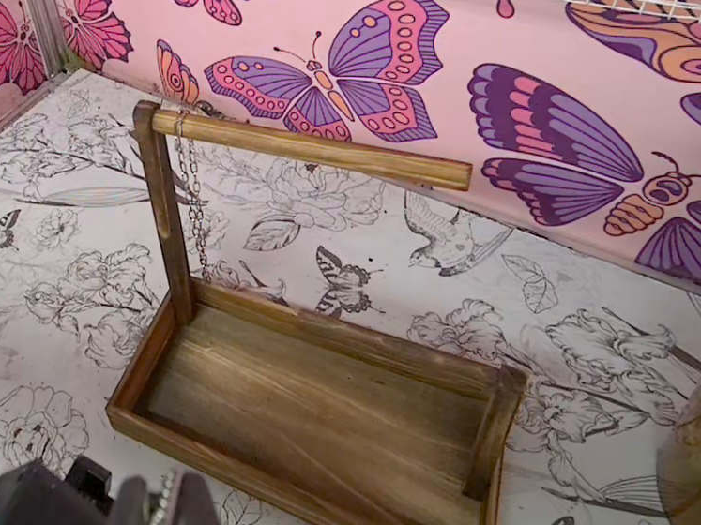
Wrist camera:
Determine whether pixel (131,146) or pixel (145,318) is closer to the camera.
Pixel (145,318).

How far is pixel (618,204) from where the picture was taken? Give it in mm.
714 mm.

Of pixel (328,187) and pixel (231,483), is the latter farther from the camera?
No.

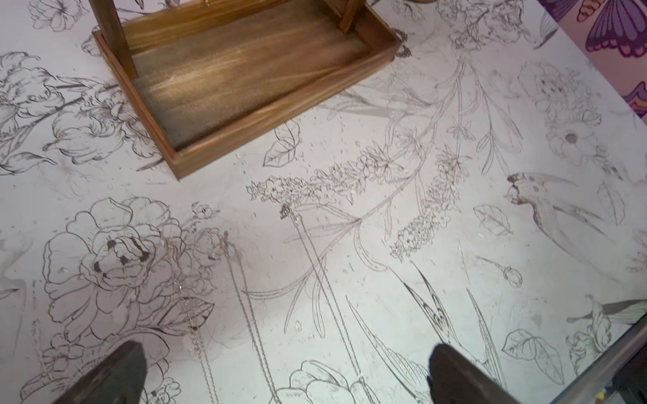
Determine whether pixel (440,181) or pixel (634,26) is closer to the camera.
Pixel (440,181).

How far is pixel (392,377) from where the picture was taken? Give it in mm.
264 mm.

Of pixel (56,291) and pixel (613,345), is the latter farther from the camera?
Yes.

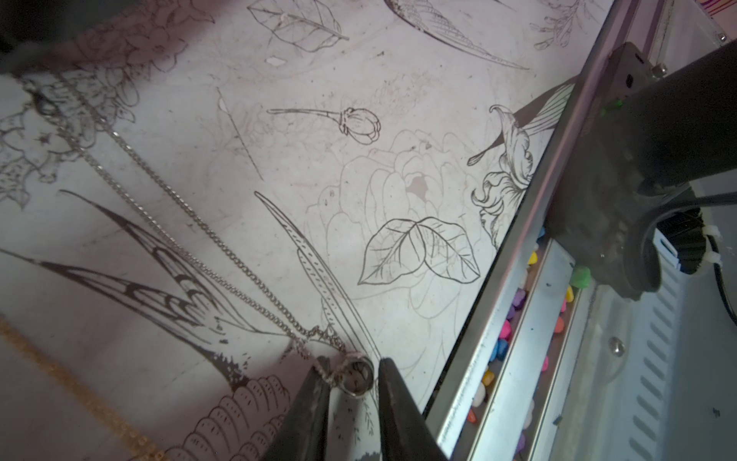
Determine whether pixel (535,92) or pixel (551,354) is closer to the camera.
Pixel (551,354).

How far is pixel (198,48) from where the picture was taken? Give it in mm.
115 mm.

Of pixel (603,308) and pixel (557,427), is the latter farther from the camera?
No.

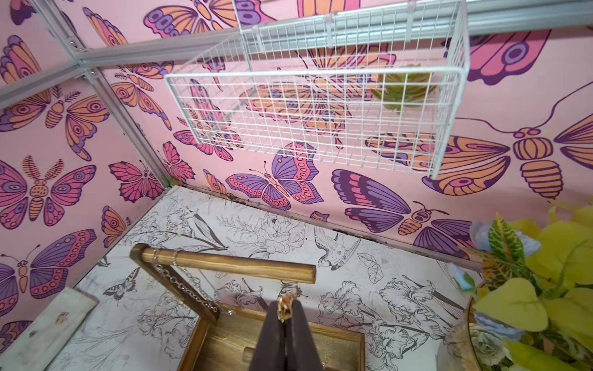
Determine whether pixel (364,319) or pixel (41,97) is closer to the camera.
Pixel (364,319).

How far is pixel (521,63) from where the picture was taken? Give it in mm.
268 mm.

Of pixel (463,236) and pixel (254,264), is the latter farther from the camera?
No.

